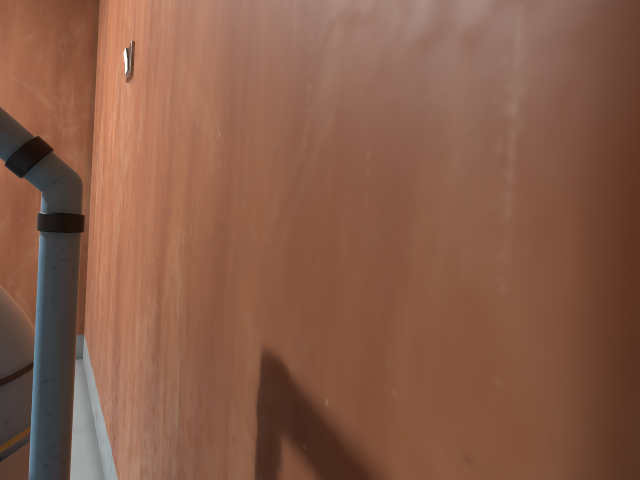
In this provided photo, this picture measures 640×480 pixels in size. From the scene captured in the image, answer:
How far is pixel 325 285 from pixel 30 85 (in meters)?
2.68

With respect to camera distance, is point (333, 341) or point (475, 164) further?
point (333, 341)

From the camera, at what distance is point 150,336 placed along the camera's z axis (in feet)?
2.67

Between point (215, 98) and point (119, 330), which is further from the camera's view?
point (119, 330)

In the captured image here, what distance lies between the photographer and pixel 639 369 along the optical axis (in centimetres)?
13.6

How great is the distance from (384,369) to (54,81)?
275.5 centimetres

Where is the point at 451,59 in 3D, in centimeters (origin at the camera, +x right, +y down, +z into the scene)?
(6.0, -8.3, 20.7)

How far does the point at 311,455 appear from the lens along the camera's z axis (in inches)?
11.89

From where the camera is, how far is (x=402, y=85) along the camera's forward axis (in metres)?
0.24

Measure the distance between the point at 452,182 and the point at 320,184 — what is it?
0.391ft

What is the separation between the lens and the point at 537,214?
167mm

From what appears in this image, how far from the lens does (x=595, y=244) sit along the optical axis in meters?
0.15

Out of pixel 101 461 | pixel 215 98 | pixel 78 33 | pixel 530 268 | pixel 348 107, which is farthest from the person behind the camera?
pixel 78 33

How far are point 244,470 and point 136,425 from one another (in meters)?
0.61

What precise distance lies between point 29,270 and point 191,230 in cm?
224.7

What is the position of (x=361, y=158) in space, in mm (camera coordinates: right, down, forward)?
(24, -48, 266)

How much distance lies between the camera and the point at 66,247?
38.7 cm

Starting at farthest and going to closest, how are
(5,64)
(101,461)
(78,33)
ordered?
(78,33) > (5,64) > (101,461)

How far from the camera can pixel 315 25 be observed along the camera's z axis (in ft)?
1.05

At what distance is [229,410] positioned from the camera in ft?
1.45

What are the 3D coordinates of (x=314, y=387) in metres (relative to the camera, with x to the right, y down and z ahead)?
(-0.004, 0.099, 0.302)

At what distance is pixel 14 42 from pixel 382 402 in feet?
9.29
